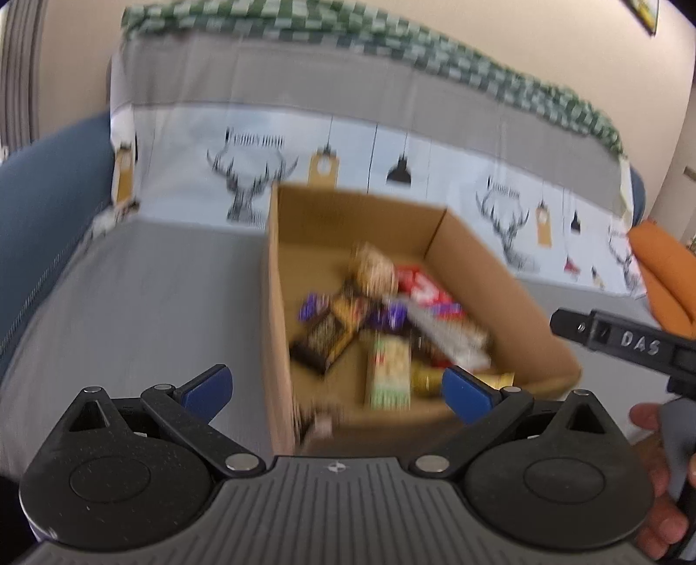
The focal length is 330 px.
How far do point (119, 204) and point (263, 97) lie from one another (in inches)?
14.22

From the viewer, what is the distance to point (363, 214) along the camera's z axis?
475mm

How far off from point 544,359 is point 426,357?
5.48 inches

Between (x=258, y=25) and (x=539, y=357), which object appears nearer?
(x=539, y=357)

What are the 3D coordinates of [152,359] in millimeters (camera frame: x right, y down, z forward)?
(-204, 74, 303)

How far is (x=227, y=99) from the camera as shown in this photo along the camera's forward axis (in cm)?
55.2

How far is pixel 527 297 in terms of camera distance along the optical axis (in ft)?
1.102

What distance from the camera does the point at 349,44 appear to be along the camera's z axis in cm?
54.3

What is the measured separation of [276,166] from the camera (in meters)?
0.623

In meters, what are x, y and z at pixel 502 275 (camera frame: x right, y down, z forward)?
(0.210, -0.019, 0.380)

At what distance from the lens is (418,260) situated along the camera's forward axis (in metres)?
0.546

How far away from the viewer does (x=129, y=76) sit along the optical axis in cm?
43.8

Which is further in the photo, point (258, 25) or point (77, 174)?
point (258, 25)

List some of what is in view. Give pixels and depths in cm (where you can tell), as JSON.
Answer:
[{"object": "grey seat", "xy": [152, 287], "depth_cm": 38.6}, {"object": "blue armrest", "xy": [48, 191]}, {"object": "open cardboard box", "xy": [278, 304]}, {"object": "dark cracker pack", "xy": [324, 339], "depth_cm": 32.4}]

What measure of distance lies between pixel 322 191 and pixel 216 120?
336mm

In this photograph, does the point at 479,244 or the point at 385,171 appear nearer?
the point at 479,244

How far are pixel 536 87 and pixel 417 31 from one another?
0.382 meters

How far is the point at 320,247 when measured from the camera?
50.2 cm
